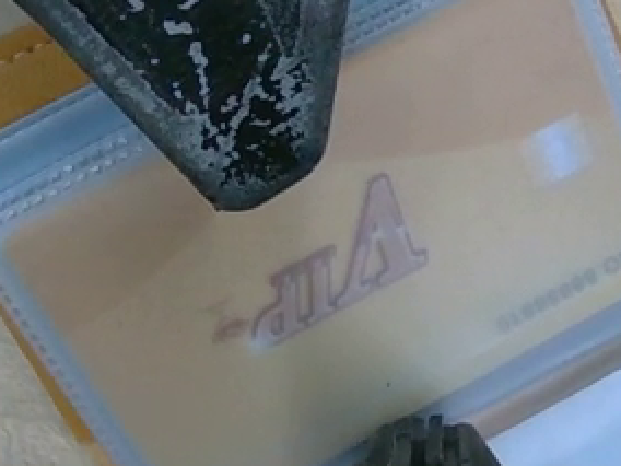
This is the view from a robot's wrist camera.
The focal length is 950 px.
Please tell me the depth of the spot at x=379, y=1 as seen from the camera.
Approximately 5.4 in.
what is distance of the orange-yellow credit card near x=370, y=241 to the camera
Approximately 5.5 in.
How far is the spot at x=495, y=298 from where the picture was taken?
Approximately 5.7 in.
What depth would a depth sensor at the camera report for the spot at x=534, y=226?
Approximately 5.6 in.
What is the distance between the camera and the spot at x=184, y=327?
Approximately 5.5 in.
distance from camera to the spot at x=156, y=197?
Approximately 5.3 in.
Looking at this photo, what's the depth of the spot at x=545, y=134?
Approximately 5.5 in.
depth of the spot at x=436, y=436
Approximately 5.0 in.
